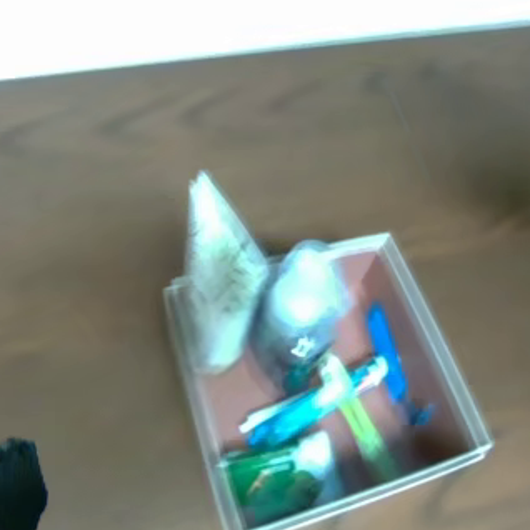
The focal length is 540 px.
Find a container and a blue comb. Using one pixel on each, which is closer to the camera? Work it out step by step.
Container: at (450, 440), depth ≈ 43.3 cm
Blue comb: at (379, 330), depth ≈ 50.3 cm
Comparison: 43.3 < 50.3
Closer to the camera: container
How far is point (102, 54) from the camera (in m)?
0.64
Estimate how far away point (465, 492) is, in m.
0.46
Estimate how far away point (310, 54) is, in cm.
72.1
